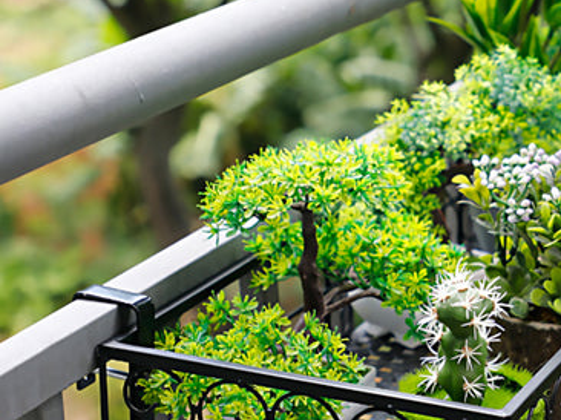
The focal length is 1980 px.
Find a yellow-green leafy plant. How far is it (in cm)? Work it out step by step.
Pixel: (333, 224)
Edges: (210, 184), (449, 261)
Size in the image = √((449 - 210)² + (261 - 184)²) = 251 px
True size ≈ 18.3 cm
Distance = focal length · true size / size in the image = 1980 · 18.3 / 251 = 144.4 cm
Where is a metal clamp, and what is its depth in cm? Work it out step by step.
Pixel: (121, 301)
Edges: (80, 390), (129, 292)
Size in the image = √((129 - 80)² + (390 - 292)²) = 110 px
True size ≈ 7.6 cm
Distance = focal length · true size / size in the image = 1980 · 7.6 / 110 = 136.8 cm
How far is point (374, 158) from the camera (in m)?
1.45
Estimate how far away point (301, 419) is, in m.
1.38
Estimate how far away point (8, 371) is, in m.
1.30
